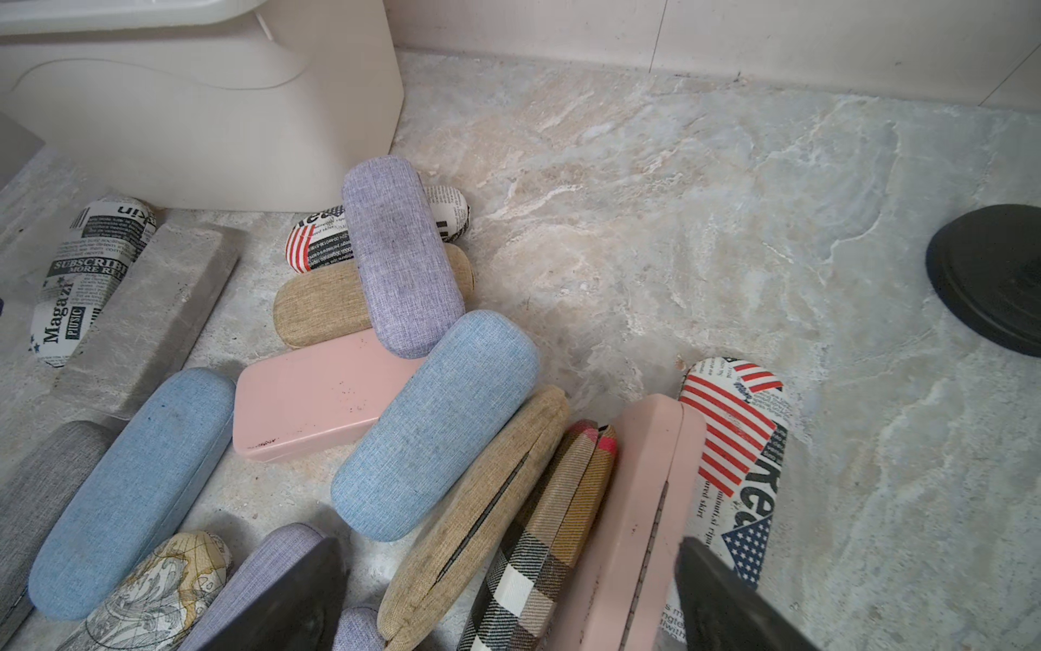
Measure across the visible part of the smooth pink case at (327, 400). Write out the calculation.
True span: about 7.2 cm
Opposite edges: (312, 345), (340, 445)
Apparent span = sqrt((340 - 312)^2 + (445 - 345)^2) = 104 px
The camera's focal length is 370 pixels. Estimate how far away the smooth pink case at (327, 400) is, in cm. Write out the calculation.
Distance = focal length * true span / apparent span = 370 * 7.2 / 104 = 25.6 cm
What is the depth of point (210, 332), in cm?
33.1
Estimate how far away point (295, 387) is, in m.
0.267
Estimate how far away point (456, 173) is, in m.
0.369
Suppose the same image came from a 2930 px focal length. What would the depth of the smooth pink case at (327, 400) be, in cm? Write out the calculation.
Distance = focal length * true span / apparent span = 2930 * 7.2 / 104 = 202.8 cm
